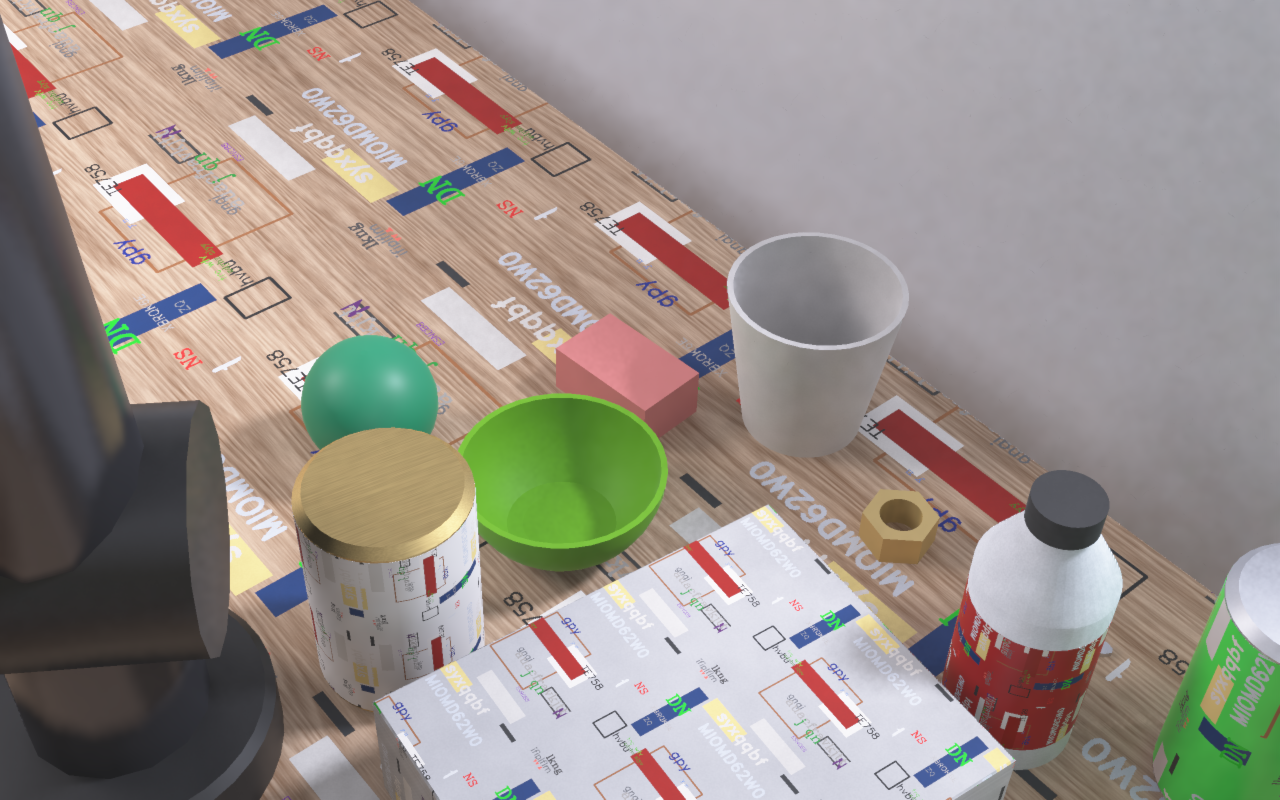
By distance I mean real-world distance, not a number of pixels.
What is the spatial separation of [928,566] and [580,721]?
22.0cm

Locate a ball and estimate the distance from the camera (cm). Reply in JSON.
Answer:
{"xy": [367, 390], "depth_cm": 77.6}

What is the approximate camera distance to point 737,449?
839 mm

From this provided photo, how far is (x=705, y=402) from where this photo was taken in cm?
86.4

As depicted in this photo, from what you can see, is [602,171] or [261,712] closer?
[261,712]

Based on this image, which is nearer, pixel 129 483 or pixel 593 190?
pixel 129 483

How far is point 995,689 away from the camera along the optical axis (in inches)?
26.52

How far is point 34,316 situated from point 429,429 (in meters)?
0.338

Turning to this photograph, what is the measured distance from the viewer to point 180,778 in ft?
2.137

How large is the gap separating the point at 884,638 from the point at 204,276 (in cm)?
45.8

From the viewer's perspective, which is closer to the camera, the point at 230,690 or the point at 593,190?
the point at 230,690

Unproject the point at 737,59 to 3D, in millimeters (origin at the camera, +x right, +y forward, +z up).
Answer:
(64, 1083, 224)

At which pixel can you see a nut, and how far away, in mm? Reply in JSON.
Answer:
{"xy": [902, 513], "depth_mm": 801}

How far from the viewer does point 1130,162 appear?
0.862 m

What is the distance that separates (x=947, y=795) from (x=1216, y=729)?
113 mm

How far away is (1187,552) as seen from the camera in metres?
0.956

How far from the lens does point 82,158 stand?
1.003 metres

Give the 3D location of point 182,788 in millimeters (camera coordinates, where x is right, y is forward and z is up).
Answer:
(-180, 648, -153)

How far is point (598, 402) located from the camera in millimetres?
800
